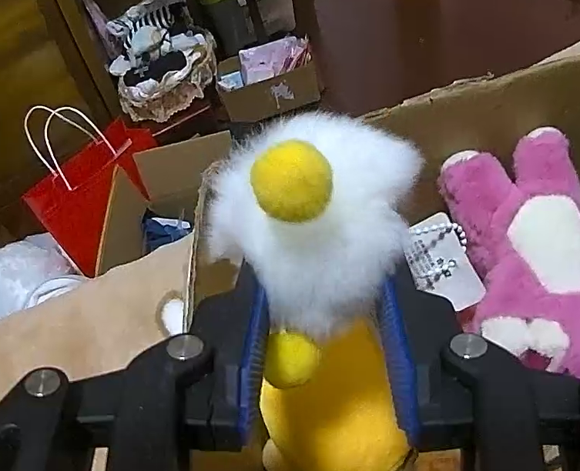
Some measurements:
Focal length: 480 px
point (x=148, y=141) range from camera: 73.2 centimeters
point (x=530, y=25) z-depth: 121.9 centimeters
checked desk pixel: Can't see any checked desk
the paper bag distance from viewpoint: 72.0 centimeters
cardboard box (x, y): (x=522, y=95)
